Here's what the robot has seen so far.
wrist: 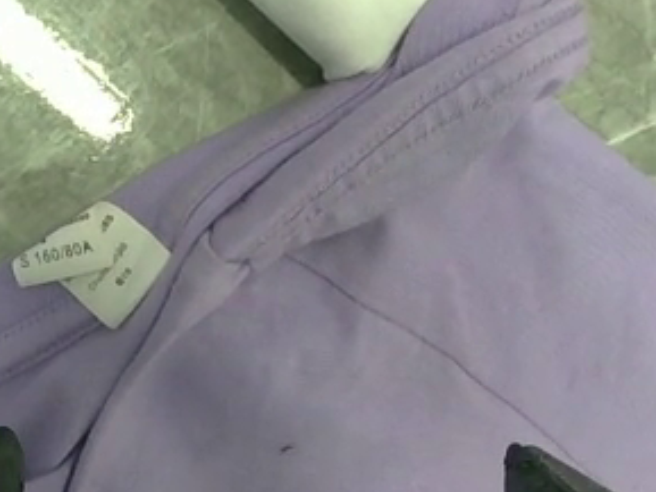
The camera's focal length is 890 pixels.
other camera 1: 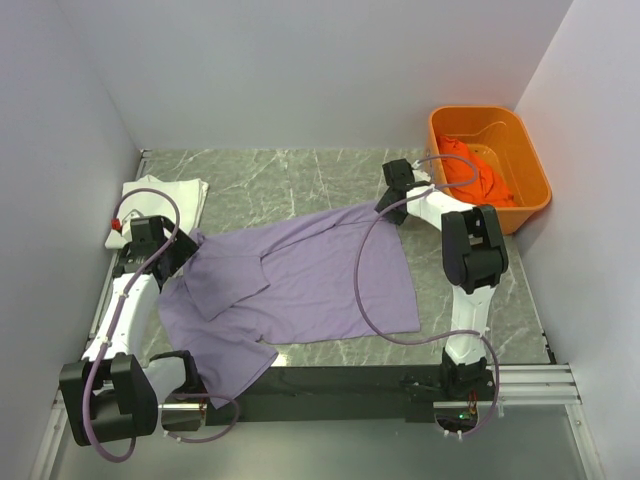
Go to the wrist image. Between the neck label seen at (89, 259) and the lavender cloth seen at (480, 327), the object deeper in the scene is the lavender cloth.
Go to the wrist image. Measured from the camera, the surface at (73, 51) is 22 cm away.
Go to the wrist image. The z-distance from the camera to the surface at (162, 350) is 23 cm.
